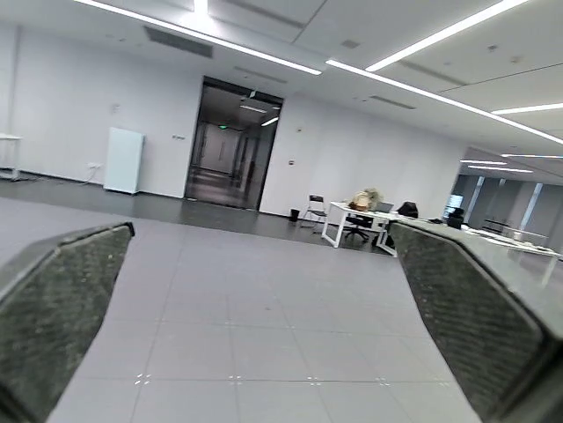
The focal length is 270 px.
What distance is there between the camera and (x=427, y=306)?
79 millimetres

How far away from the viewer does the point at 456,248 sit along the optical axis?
0.223ft

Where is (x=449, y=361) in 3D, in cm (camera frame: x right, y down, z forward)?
(4.9, 4.0, 7.4)

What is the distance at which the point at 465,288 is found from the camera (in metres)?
0.07

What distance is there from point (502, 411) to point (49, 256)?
0.372 ft

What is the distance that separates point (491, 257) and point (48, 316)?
0.11 metres

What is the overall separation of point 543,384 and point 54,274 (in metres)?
0.11

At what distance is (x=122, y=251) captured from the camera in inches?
3.72

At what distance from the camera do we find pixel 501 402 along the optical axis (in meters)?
0.06

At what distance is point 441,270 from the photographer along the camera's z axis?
73 mm

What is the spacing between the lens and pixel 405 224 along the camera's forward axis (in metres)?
0.09

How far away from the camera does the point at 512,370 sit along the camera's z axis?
0.06 metres

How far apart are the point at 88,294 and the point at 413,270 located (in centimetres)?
9.8

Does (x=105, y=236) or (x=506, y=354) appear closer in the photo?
(x=506, y=354)

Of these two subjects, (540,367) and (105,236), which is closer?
(540,367)

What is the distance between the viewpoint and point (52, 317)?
0.212 feet

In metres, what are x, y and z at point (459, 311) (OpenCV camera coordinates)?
(0.048, 0.024, 0.069)

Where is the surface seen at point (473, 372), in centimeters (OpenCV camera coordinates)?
(5.0, 3.9, 6.7)

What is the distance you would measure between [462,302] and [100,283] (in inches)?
4.02

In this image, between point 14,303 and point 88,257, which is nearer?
point 14,303
